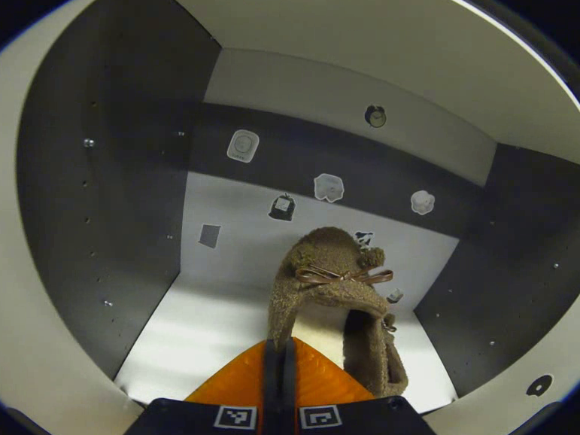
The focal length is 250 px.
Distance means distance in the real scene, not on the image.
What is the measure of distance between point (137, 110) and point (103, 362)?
0.29 meters

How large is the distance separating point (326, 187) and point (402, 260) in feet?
0.70

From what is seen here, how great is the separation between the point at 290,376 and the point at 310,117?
0.34m

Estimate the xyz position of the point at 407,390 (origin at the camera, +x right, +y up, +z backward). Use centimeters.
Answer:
(18.3, -28.9, -23.7)

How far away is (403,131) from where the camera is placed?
1.070 ft

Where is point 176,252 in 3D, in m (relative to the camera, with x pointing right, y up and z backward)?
(-0.196, -0.067, -0.378)

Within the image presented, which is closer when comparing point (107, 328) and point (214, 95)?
point (107, 328)

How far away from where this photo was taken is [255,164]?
0.35 m

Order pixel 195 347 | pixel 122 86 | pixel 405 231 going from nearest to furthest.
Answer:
pixel 122 86 → pixel 195 347 → pixel 405 231

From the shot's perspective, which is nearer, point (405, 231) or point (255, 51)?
point (255, 51)

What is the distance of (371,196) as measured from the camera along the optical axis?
365 millimetres

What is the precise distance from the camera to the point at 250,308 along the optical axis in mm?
376

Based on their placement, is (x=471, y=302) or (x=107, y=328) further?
(x=471, y=302)

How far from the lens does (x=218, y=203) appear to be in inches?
14.48

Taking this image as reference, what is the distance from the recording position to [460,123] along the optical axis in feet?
1.03

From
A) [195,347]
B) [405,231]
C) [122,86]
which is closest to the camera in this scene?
[122,86]

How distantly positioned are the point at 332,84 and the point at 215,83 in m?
0.17

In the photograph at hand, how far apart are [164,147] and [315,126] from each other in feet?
0.69

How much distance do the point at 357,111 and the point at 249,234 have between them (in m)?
0.28

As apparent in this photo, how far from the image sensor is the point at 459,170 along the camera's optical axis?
0.34 m

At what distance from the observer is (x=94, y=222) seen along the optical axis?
0.15 metres

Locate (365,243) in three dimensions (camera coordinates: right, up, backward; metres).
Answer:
(0.130, -0.049, -0.394)

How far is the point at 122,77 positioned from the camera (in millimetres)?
119
